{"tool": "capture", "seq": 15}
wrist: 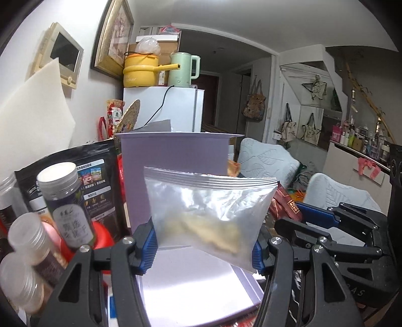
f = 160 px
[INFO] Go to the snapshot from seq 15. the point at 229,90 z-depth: 312.9 centimetres
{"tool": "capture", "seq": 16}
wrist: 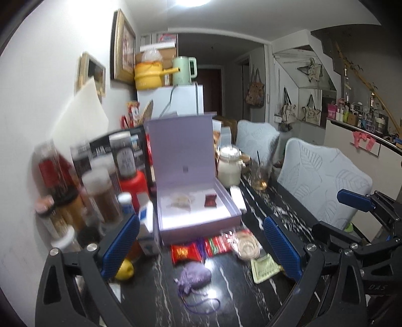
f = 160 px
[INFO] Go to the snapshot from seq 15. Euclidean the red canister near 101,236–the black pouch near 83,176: 11.4 centimetres
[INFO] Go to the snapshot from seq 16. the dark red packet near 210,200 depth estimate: 52.9 centimetres
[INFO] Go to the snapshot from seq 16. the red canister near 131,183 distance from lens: 37.2 centimetres
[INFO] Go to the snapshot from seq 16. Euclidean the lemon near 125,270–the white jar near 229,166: 46.5 centimetres
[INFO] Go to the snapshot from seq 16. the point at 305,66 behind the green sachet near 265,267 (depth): 133.6 centimetres
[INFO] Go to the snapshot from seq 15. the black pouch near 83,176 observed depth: 22.1 centimetres
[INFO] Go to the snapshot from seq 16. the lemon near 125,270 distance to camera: 24.8 centimetres
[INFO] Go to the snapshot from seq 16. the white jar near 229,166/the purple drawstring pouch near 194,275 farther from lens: the white jar
